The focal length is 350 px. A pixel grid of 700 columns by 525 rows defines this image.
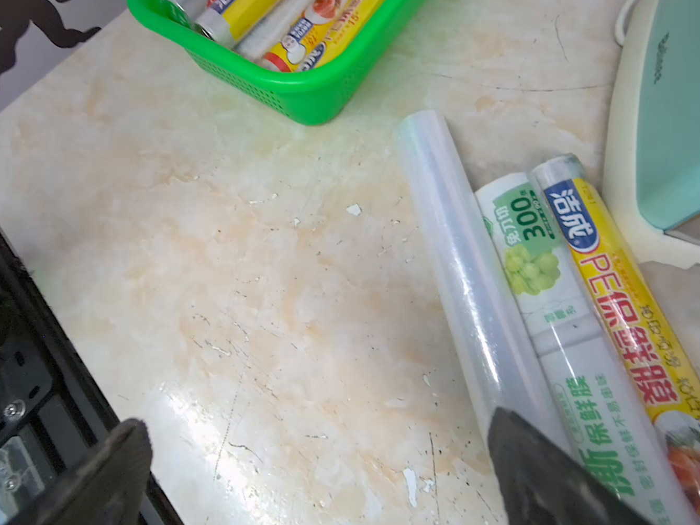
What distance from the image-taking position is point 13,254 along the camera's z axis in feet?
1.150

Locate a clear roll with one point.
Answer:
[465,268]

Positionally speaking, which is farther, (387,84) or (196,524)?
(387,84)

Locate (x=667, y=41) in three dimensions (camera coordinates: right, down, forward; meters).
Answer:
(0.247, -0.162, 0.288)

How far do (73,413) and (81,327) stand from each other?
0.225ft

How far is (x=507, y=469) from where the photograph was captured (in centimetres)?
9.6

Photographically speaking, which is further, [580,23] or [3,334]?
[580,23]

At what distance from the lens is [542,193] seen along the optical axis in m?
0.288

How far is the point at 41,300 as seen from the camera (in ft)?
1.075

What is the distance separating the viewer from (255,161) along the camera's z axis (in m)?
0.350

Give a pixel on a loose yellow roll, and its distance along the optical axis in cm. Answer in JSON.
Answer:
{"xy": [633, 323], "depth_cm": 25.3}

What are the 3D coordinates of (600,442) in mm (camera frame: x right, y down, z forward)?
(145, 97, 229)

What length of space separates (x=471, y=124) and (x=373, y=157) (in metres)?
0.101

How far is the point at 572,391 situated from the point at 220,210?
30.8cm

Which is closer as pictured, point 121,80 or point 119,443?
point 119,443

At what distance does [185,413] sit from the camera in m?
0.284

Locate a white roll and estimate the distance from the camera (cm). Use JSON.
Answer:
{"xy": [541, 302], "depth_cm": 25.4}

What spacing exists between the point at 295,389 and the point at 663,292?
0.956ft

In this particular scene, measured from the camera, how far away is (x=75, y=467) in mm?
74

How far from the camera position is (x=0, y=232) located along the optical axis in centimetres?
35.7
